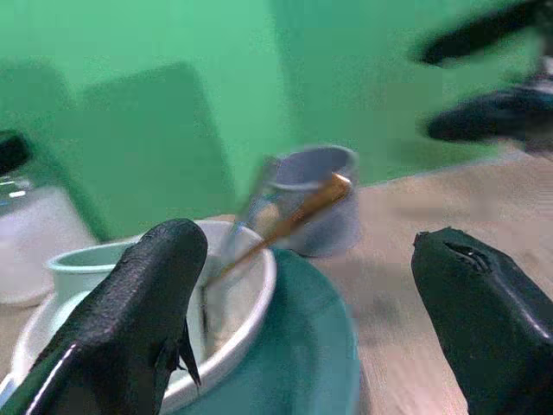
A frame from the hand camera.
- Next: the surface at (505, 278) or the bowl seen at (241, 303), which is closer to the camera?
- Looks like the surface at (505, 278).
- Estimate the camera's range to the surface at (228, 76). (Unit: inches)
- 13.1 in.
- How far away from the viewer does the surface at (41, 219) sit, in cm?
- Looks like 32.1 cm.
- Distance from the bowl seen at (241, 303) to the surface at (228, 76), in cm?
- I get 21.5 cm.
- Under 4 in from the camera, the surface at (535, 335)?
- Yes.
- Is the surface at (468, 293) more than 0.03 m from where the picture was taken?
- Yes.
